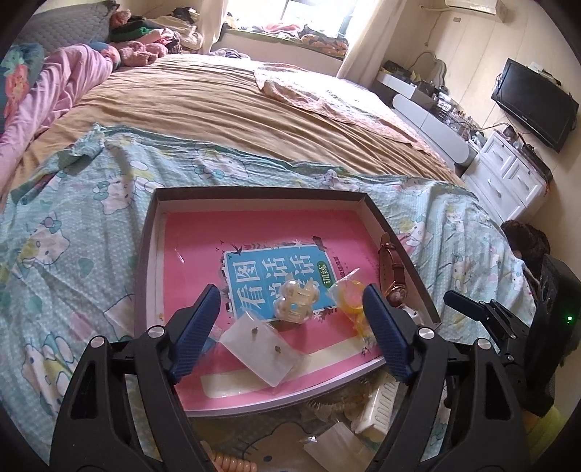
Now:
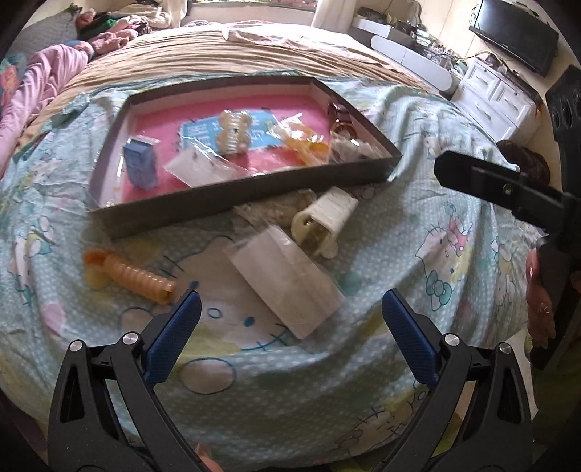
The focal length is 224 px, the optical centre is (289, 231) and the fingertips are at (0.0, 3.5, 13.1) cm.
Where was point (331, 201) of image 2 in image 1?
[384, 396]
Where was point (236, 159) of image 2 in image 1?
[294, 331]
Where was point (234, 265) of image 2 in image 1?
[305, 450]
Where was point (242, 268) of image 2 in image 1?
[313, 453]
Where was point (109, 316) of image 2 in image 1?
out of view
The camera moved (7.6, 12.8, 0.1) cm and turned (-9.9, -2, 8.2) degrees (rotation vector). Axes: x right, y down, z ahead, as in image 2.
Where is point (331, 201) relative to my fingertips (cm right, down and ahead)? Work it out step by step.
Same point in image 1: (384, 396)
Lens distortion: too large to triangulate
Depth: about 16.4 cm
Right of the camera = (x - centre x) * depth / focal length = (331 - 289) * 16.4 / 224 = 3.1 cm
Down from the camera = (y - centre y) * depth / focal length = (201 - 231) * 16.4 / 224 = -2.2 cm
From the fingertips = (right, down, depth) - fingertips = (3.1, -2.2, 16.4) - (0.0, 3.5, 13.1) = (3.1, -5.7, 3.3) cm
Between the fingers? no
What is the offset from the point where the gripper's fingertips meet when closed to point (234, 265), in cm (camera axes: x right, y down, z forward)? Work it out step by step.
Same point in image 1: (305, 450)
Lens distortion: too large to triangulate
Depth: about 13.9 cm
Right of the camera = (x - centre x) * depth / focal length = (234 - 289) * 13.9 / 224 = -3.4 cm
Down from the camera = (y - centre y) * depth / focal length = (265 - 231) * 13.9 / 224 = 2.1 cm
From the fingertips = (right, down, depth) - fingertips = (-3.4, 2.1, 13.9) - (0.0, 3.5, 13.1) = (-3.4, -1.4, 0.8) cm
Between the fingers? maybe
